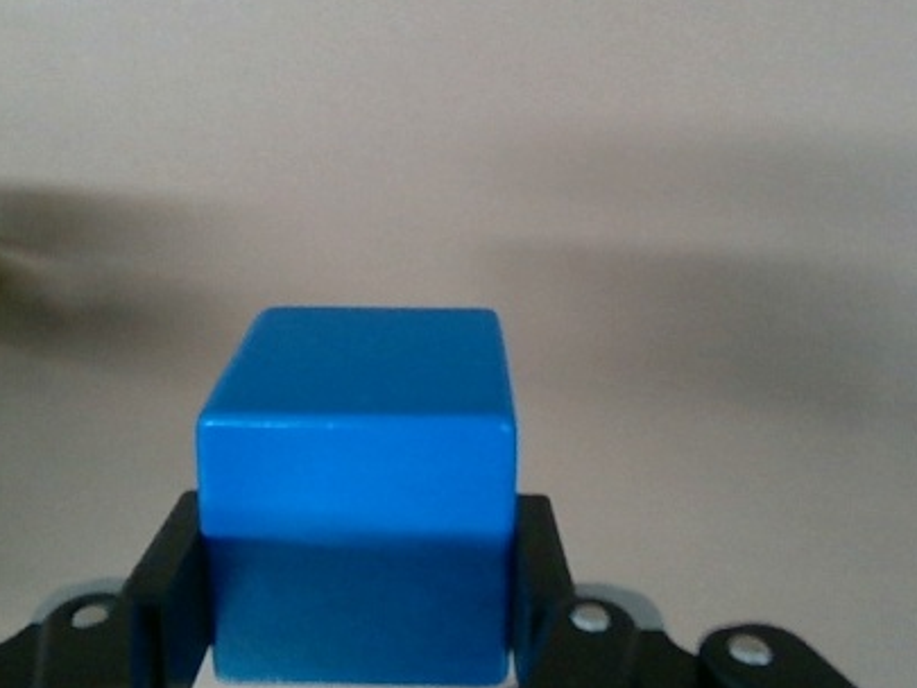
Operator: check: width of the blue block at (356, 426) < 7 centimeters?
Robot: Yes.
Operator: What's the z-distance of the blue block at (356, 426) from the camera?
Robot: 5.0 inches.
